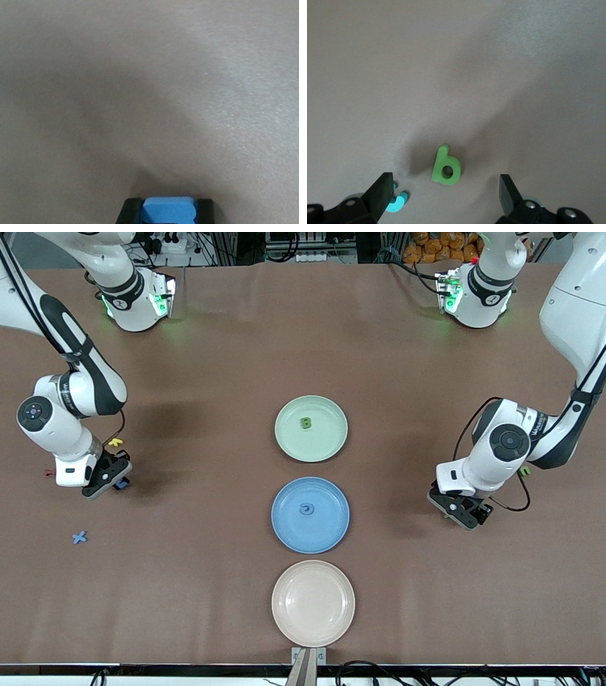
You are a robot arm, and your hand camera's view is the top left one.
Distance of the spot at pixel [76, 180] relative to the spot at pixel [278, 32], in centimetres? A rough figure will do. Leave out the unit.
11
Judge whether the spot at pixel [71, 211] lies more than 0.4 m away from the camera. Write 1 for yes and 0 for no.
0
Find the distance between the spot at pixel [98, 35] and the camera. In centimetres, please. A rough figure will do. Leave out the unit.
15
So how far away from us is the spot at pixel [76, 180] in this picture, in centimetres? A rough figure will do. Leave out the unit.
16
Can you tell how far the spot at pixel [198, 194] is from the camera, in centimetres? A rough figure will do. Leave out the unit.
16
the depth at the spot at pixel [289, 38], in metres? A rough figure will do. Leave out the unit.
0.15
